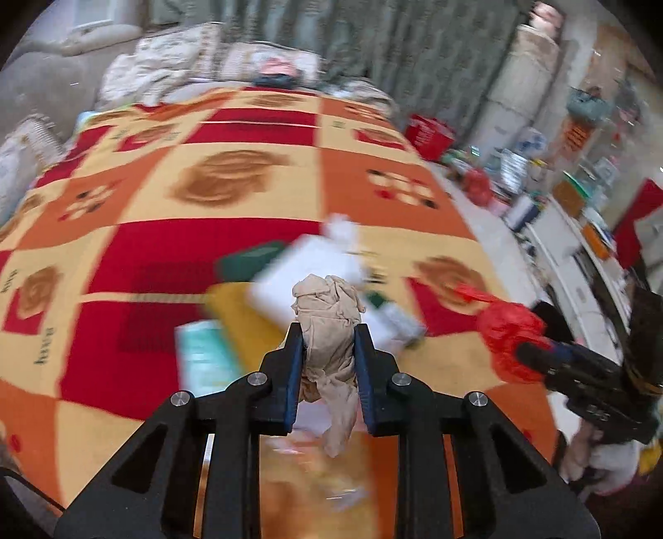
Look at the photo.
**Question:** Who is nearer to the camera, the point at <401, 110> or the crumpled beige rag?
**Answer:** crumpled beige rag

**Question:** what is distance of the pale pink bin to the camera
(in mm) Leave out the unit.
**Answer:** not visible

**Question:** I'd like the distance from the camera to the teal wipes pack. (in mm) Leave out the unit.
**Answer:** 184

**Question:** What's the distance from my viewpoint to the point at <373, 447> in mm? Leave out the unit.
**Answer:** 192

